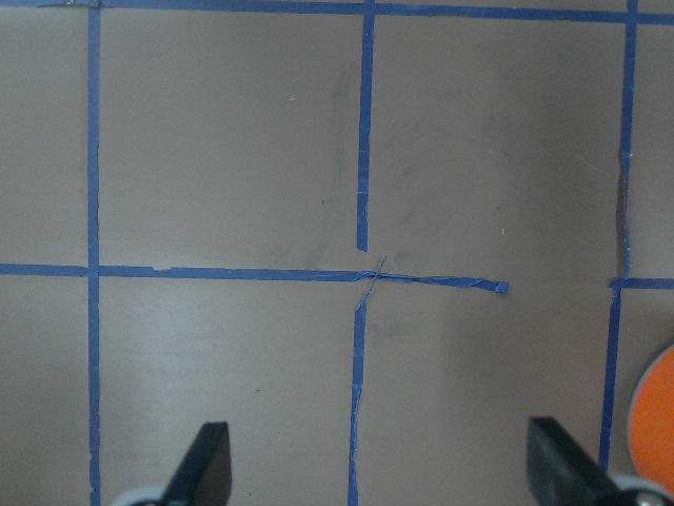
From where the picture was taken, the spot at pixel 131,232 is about 442 mm away.
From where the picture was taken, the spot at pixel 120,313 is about 447 mm away.
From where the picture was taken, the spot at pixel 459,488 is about 460 mm away.
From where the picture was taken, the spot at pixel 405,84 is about 437 mm away.
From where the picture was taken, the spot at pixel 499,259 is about 448 mm away.
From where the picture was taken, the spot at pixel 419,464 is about 458 mm away.
